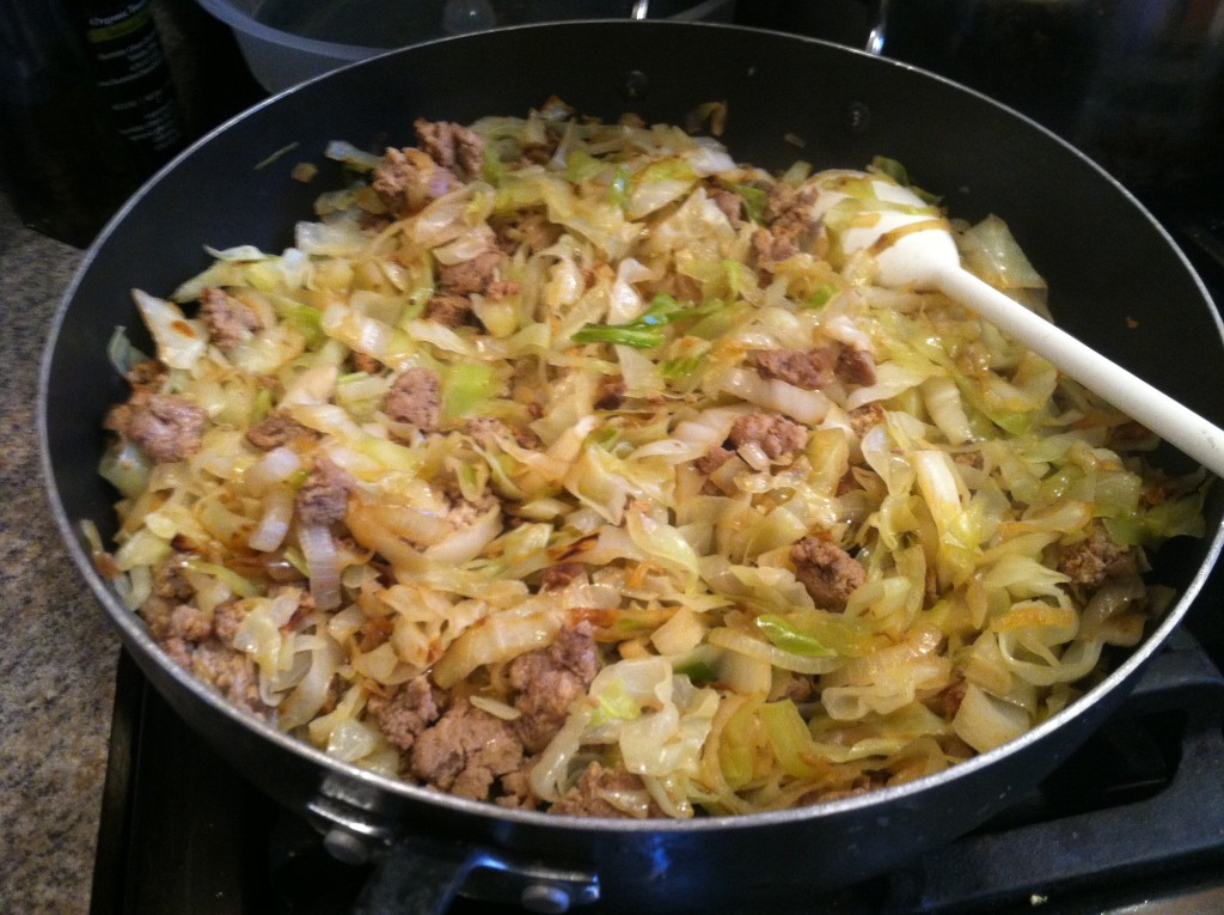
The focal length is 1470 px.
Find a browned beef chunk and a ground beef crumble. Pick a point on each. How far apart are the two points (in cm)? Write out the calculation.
Browned beef chunk: at (552, 683), depth ~ 35.6 cm
Ground beef crumble: at (465, 752), depth ~ 35.5 cm
Offset in the image plane ~ 2.7 cm
Depth offset = 35.6 - 35.5 = 0.1 cm
Total distance = sqrt(offset in the image plane**2 + depth offset**2) = sqrt(2.7**2 + 0.1**2) = 2.7 cm
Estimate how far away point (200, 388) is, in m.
0.420
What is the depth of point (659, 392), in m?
0.417
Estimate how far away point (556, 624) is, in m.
0.369
